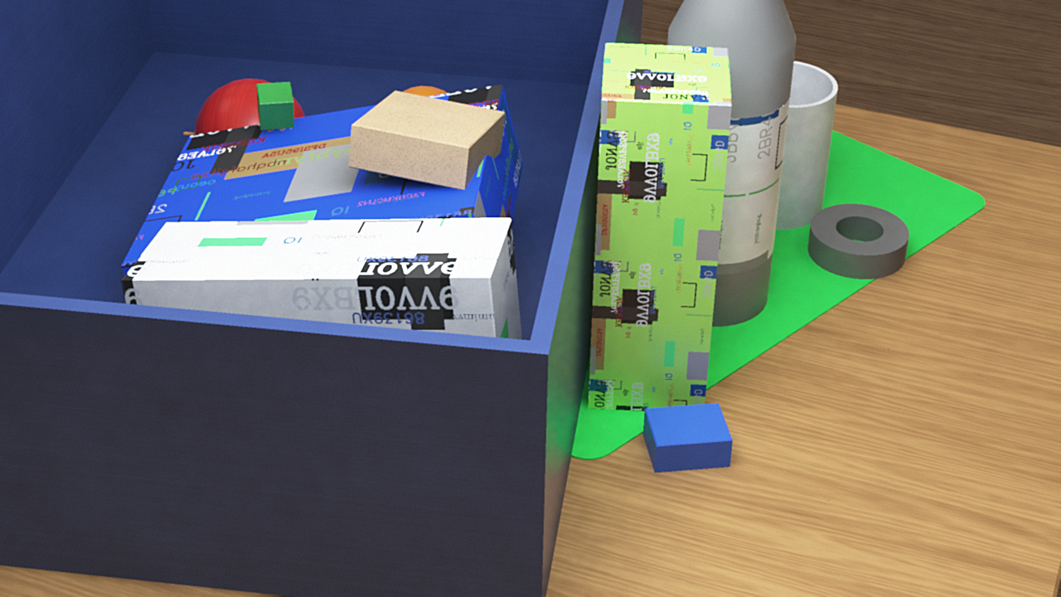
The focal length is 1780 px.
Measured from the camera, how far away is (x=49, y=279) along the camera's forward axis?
1158mm

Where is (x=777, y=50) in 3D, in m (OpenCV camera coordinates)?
(0.143, -0.144, 1.033)

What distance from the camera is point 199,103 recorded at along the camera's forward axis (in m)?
1.36

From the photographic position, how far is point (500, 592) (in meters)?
0.90

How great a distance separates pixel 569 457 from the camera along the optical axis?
3.295 feet

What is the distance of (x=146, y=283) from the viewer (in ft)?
2.97

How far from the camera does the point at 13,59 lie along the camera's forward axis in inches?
45.41

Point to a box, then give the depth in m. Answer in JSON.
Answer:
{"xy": [657, 223], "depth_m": 0.983}

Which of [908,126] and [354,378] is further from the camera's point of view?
[908,126]

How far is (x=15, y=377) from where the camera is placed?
2.838 feet

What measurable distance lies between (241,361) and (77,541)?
0.16m

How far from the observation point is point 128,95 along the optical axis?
137.0 cm

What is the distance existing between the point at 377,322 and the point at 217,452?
102 mm

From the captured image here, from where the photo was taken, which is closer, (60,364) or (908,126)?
(60,364)

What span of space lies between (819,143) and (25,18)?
533mm

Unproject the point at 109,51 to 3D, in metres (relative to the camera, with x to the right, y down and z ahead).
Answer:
(-0.315, -0.184, 1.330)

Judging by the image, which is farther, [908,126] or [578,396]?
[908,126]

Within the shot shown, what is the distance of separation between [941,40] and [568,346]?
8.517 ft
